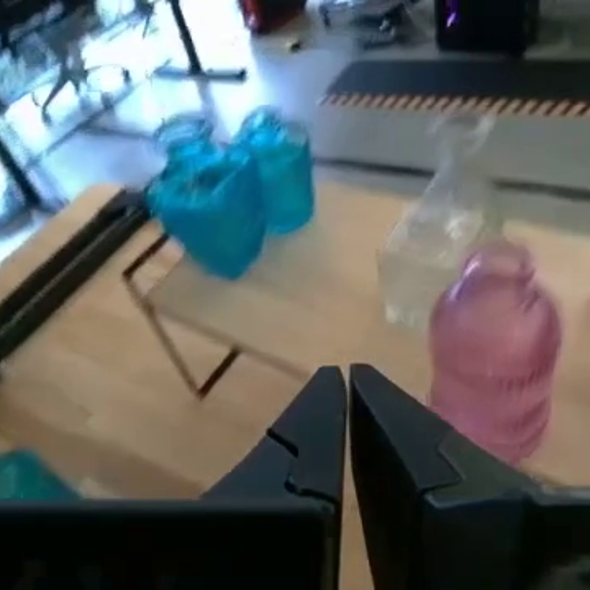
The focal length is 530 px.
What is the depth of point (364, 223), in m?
0.460
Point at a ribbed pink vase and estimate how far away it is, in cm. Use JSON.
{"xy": [497, 320], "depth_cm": 24.4}
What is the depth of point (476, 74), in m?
2.579
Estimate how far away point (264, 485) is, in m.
0.060
